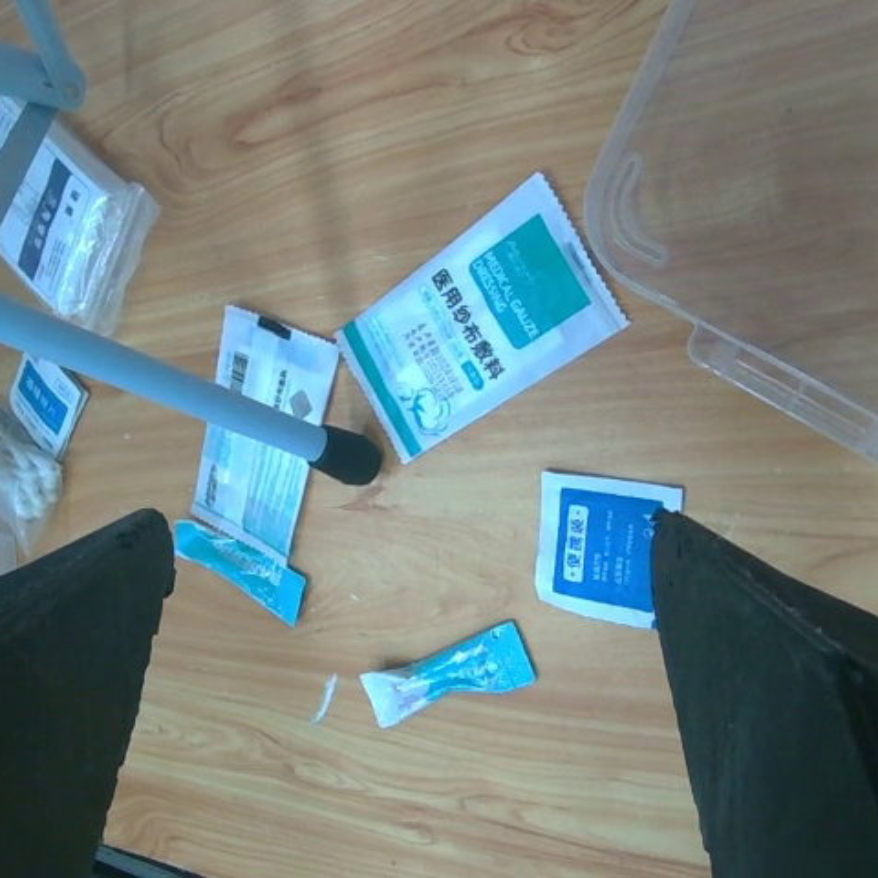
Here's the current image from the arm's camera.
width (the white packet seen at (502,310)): 57 mm
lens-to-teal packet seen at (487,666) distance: 300 mm
